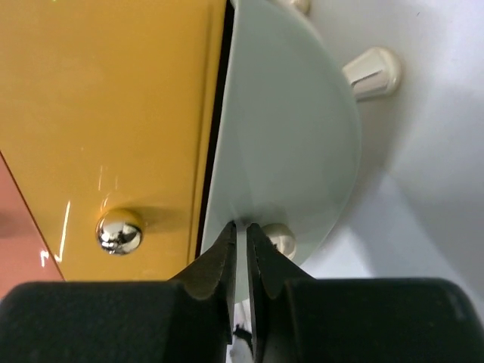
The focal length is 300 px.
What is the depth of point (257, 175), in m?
0.142
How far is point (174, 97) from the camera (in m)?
0.111
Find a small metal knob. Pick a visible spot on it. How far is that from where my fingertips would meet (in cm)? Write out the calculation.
Where the fingertips would meet: at (242, 228), depth ≈ 14.9 cm
Small metal knob: at (118, 230), depth ≈ 14.0 cm
Ahead = object depth - fingertip depth = 14.0 - 14.9 = -0.9 cm
Right of the fingertips ≈ -5.8 cm
Down from the fingertips ≈ 0.0 cm
Total distance = sqrt(ahead^2 + right^2 + down^2) = sqrt((-0.9)^2 + (-5.8)^2 + 0.0^2) = 5.9 cm
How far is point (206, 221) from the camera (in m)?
0.155
